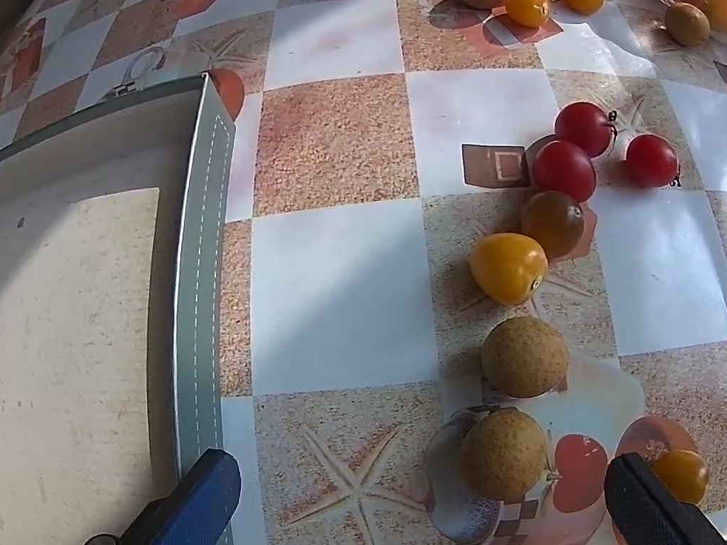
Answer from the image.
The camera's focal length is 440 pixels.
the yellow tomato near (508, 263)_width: 2.3 cm
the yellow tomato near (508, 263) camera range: 13.1 cm
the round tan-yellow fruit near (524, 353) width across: 2.5 cm
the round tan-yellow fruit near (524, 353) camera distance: 12.2 cm
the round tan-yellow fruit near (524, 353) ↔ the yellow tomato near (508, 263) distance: 2.8 cm
